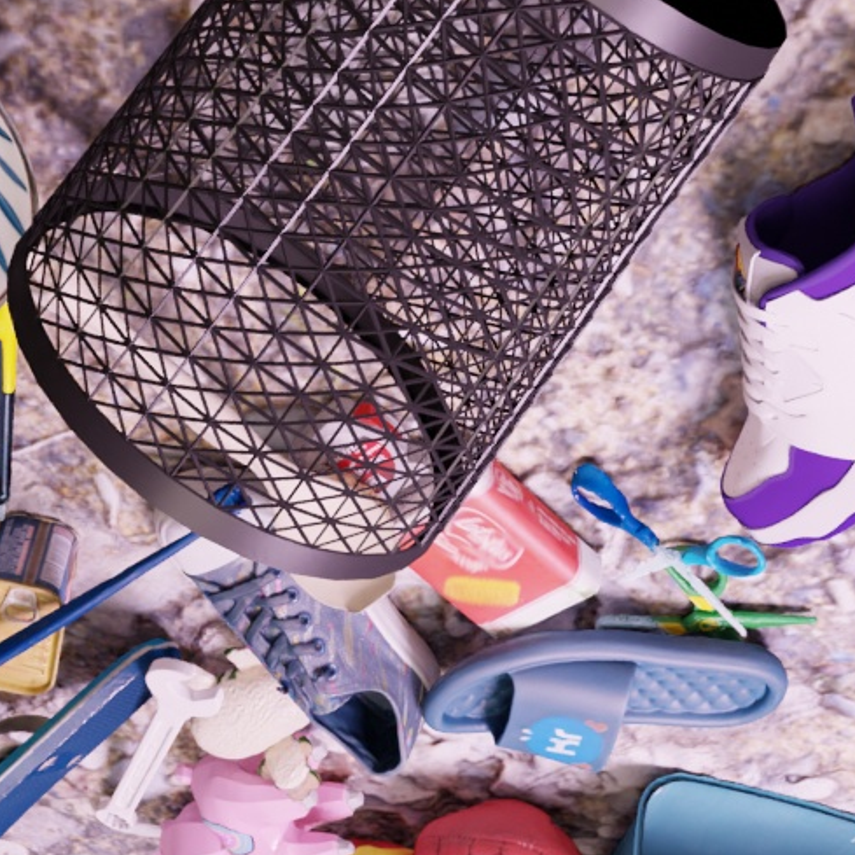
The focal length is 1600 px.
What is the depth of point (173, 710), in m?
1.032
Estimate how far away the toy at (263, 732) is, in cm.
100.0
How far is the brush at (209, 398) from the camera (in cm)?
76.9
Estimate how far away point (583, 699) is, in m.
0.902
